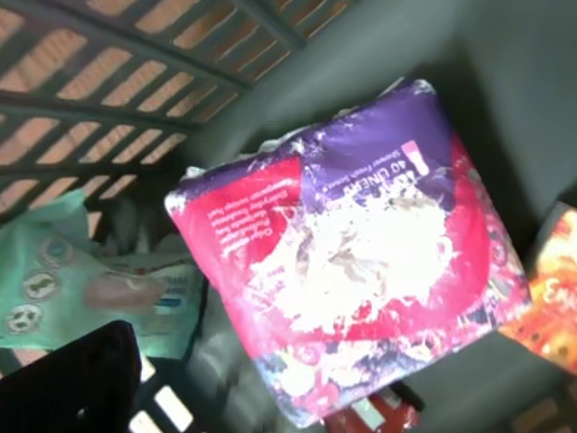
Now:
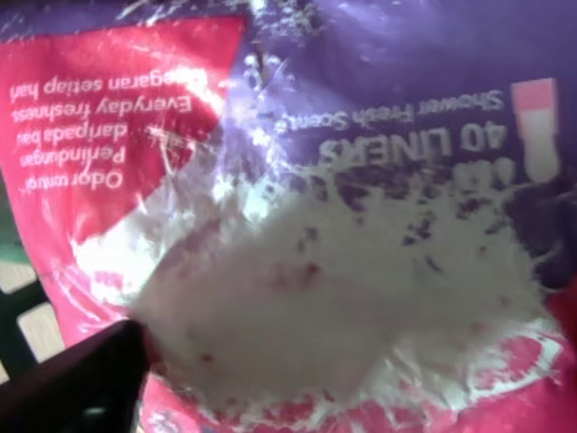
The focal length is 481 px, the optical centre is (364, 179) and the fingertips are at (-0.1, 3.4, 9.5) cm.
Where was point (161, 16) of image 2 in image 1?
[265, 165]
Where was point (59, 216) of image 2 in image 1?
[244, 257]
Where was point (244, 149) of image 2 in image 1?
[313, 203]
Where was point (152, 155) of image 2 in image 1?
[279, 217]
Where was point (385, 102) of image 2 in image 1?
[360, 166]
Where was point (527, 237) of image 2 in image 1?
[429, 194]
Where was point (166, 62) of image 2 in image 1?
[272, 181]
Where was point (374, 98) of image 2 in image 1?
[355, 166]
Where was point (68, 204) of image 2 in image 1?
[249, 249]
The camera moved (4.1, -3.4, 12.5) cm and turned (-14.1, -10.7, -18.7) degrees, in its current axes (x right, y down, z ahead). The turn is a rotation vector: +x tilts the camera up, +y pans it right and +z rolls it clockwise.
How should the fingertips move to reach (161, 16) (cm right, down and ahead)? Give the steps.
Same point in image 1: (265, 165)
Lens distortion: small
Corrected for the turn = (265, 165) rotated by (14.1, 10.7, 18.7) degrees = (382, 29)
Parallax in x = 382 - 161 = 221 px
Pixels from centre = 382 - 364 = 18 px
Depth = (focal length * move right - pixels from centre * move ahead) / parallax = (481 * 4.1 - 18 * 12.5) / 221 = (1972.1 - 225) / 221 = 1747.1 / 221 = 7.9 cm
Right of the camera = (x - centre x) * depth / focal length = (161 - 364) * 7.9 / 481 = -3.3 cm
Down from the camera = (y - centre y) * depth / focal length = (16 - 179) * 7.9 / 481 = -2.7 cm
Offset = (right, down, depth) - fingertips = (-3.3, -2.7, 7.9) - (-0.1, 3.4, 9.5) = (-3.2, -6.1, -1.6) cm
Between the fingers? no
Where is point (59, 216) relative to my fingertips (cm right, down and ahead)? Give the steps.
Same point in image 1: (244, 257)
Lens distortion: small
Corrected for the turn = (244, 257) rotated by (14.1, 10.7, 18.7) degrees = (336, 112)
Parallax in x = 336 - 59 = 277 px
Pixels from centre = 336 - 364 = -28 px
Depth = (focal length * move right - pixels from centre * move ahead) / parallax = (481 * 4.1 - (-28) * 12.5) / 277 = (1972.1 - (-350)) / 277 = 2322.1 / 277 = 8.4 cm
Right of the camera = (x - centre x) * depth / focal length = (59 - 364) * 8.4 / 481 = -5.3 cm
Down from the camera = (y - centre y) * depth / focal length = (216 - 179) * 8.4 / 481 = 0.6 cm
Offset = (right, down, depth) - fingertips = (-5.3, 0.6, 8.4) - (-0.1, 3.4, 9.5) = (-5.2, -2.8, -1.1) cm
Between the fingers? no
